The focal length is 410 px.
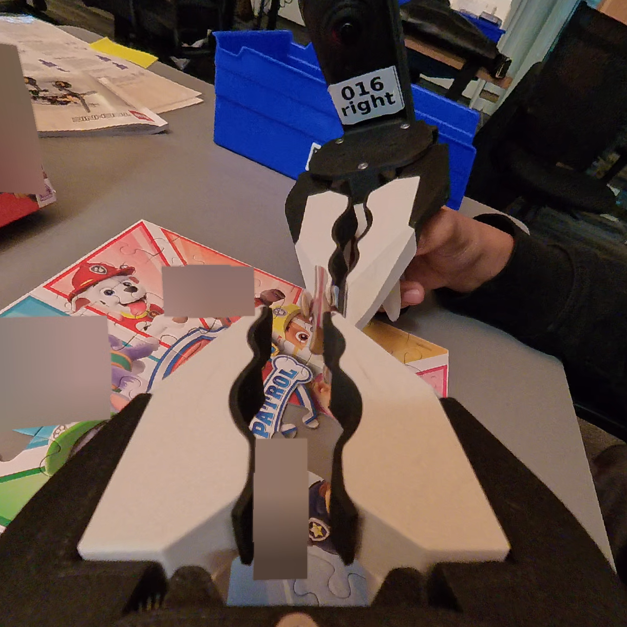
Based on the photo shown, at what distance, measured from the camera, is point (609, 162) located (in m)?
4.202

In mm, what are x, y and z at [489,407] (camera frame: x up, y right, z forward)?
(-70, 125, 291)

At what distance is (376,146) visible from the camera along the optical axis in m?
0.254

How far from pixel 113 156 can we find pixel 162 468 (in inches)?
15.84

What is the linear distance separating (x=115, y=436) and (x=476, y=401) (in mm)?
266

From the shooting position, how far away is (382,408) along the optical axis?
91mm

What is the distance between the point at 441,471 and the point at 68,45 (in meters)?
0.741

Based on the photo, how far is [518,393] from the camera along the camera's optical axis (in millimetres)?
316

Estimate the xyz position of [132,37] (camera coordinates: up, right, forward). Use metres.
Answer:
(1.390, -0.938, 2.283)

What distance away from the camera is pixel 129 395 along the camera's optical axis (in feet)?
0.682

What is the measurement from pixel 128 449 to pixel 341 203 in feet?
0.593

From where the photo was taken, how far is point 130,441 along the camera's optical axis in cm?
8.0

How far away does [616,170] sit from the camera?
2015 mm

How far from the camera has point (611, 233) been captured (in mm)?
3689

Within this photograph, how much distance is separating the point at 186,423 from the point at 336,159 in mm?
211

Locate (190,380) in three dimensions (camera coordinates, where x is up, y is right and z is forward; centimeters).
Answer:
(-1.7, -3.0, 9.8)

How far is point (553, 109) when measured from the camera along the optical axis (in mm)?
2079
